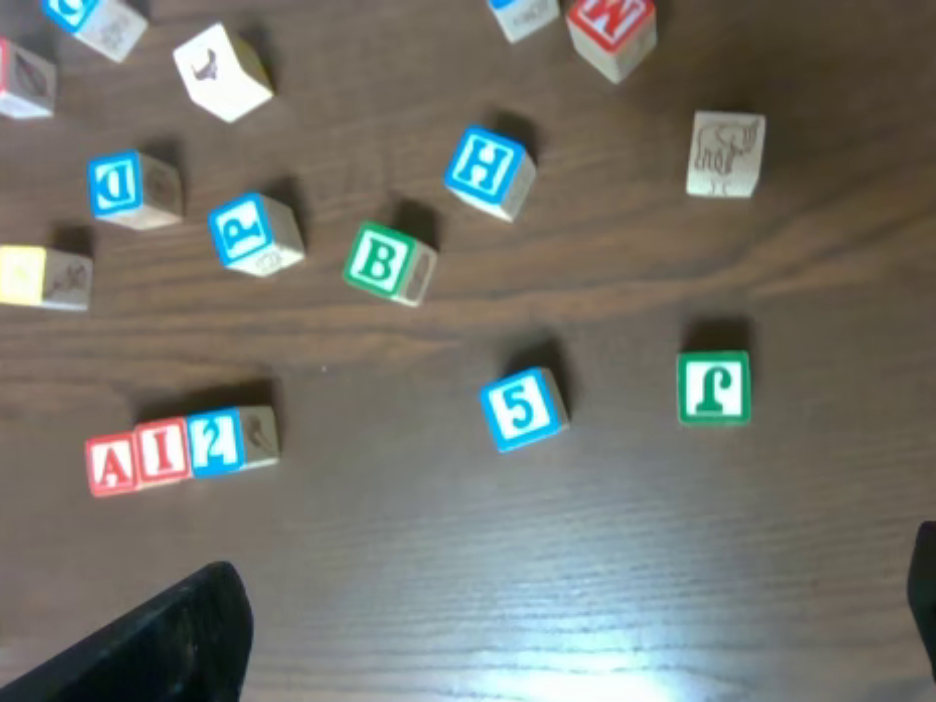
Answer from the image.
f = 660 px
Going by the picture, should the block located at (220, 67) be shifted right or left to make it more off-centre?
left
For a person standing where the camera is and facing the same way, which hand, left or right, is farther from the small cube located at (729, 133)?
left
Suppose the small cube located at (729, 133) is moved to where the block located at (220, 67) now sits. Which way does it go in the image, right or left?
left
